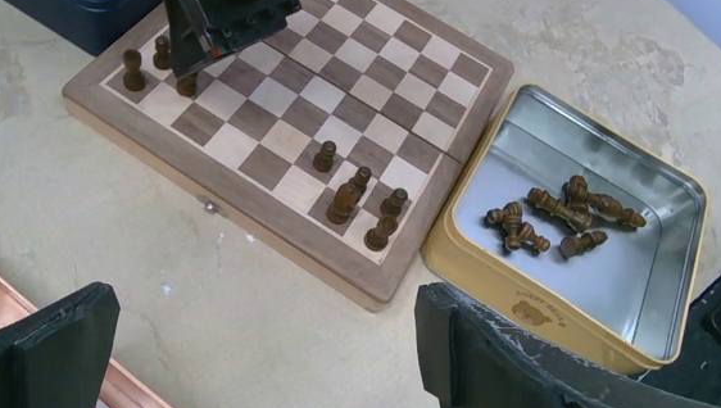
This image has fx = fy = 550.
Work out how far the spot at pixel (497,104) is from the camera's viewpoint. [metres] 0.542 m
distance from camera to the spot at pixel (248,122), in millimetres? 422 mm
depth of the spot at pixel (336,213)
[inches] 15.4 in
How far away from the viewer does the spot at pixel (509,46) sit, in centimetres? 59.4 cm
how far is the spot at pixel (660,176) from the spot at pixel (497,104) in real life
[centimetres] 15.1 cm
